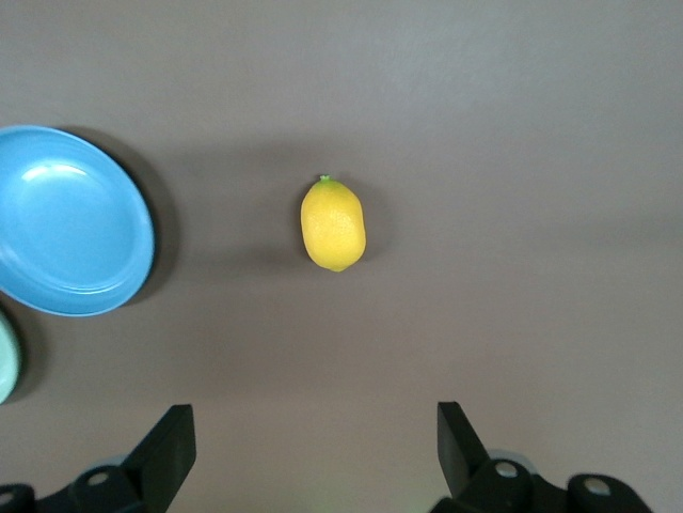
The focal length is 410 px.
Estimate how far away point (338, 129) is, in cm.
39.8
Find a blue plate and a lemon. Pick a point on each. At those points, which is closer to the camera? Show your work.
Blue plate: pixel (77, 232), depth ≈ 43.3 cm
Lemon: pixel (333, 227), depth ≈ 37.3 cm
Compare the depths: 37.3 < 43.3
Answer: lemon
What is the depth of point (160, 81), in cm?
38.7
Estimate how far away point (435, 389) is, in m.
0.494
